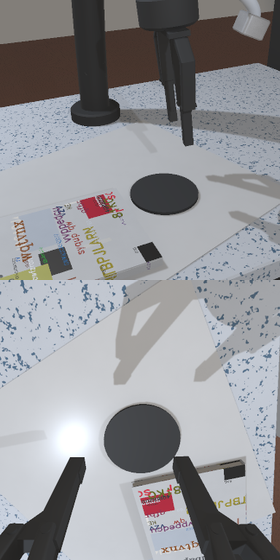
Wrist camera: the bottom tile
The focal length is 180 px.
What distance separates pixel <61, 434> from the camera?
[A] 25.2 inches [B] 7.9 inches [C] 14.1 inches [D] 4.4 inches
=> [B] 7.9 inches
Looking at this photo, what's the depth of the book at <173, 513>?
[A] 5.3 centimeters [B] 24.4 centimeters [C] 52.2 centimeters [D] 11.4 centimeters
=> [B] 24.4 centimeters
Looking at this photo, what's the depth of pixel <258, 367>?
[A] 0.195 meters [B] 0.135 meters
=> [A] 0.195 meters
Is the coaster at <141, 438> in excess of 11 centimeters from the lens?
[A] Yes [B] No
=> [A] Yes
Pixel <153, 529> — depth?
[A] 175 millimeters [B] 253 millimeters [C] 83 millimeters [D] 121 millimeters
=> [B] 253 millimeters
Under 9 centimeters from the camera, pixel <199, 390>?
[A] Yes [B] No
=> [B] No
